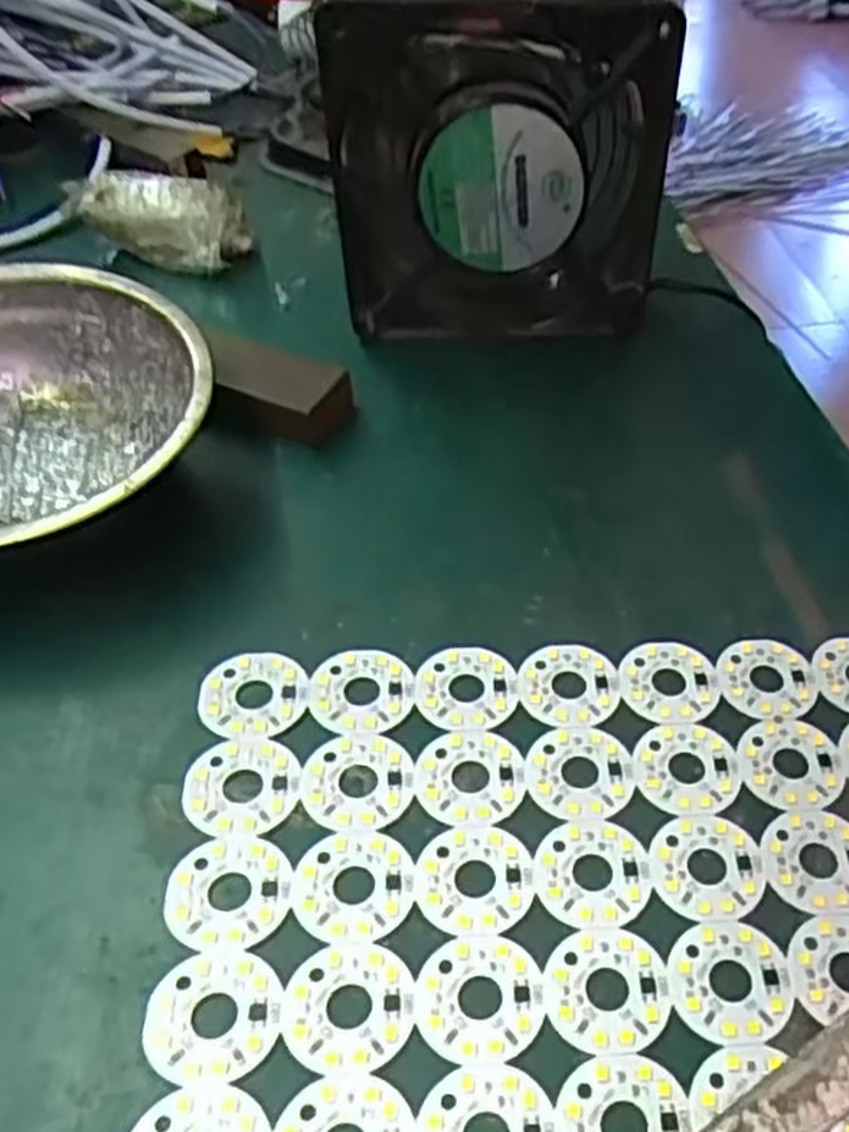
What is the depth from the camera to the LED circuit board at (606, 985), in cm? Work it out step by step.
Opposite edges: (542, 991), (669, 991)
Actual size across the view ≈ 3.1 cm
Size in pixels = 669 - 542 = 127 px
Focal length ≈ 950 px
Distance = focal length × actual size / size in pixels = 950 × 3.1 / 127 = 23.2 cm
